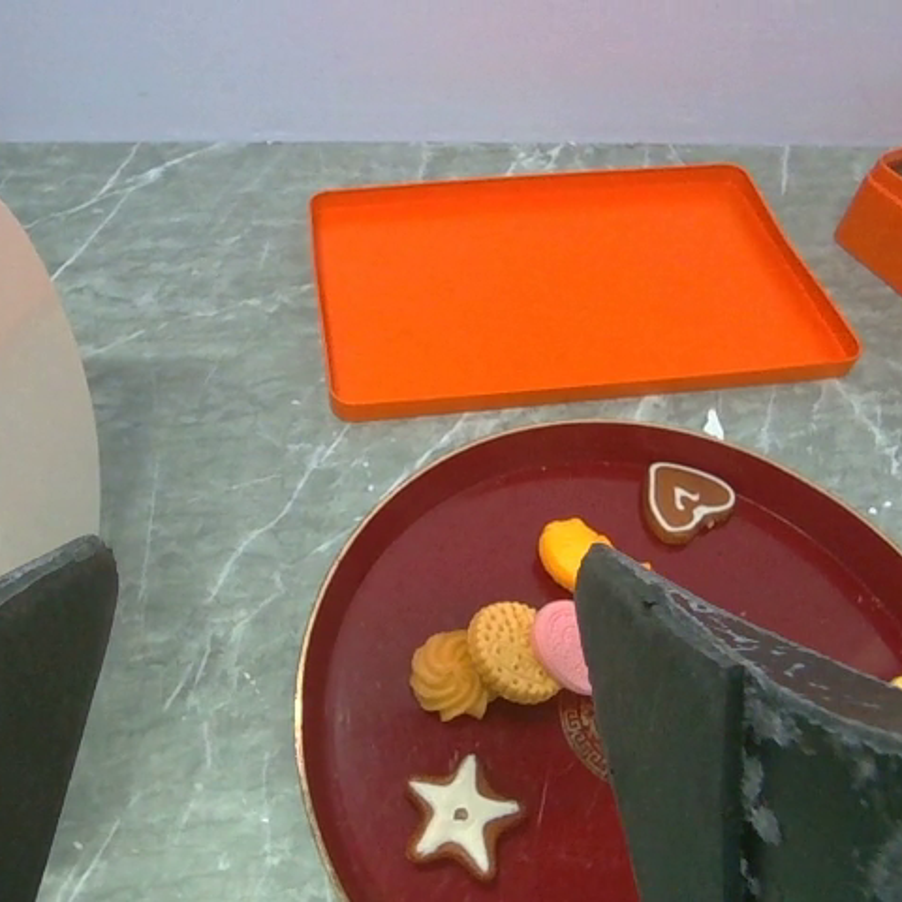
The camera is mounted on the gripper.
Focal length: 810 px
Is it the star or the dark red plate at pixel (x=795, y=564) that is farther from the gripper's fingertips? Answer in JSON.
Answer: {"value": "dark red plate"}
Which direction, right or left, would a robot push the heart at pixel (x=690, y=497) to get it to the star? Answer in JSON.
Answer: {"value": "left"}
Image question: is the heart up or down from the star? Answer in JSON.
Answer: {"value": "up"}
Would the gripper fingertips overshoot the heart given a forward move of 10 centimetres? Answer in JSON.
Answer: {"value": false}
